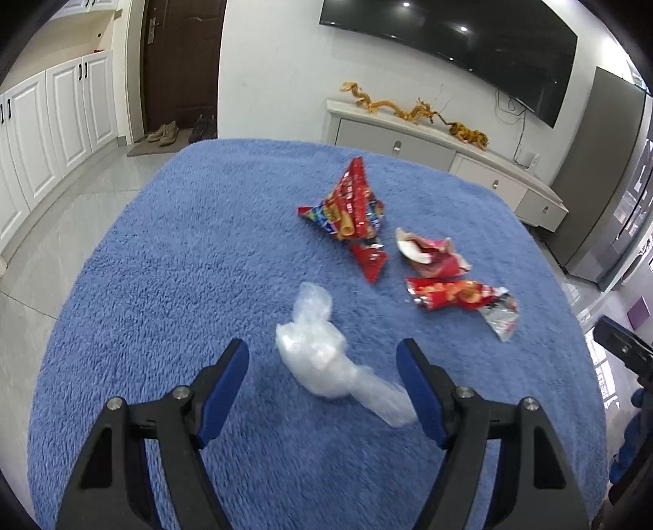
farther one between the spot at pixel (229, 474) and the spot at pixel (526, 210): the spot at pixel (526, 210)
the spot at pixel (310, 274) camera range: 190 mm
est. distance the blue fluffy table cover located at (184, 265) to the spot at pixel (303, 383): 129 mm
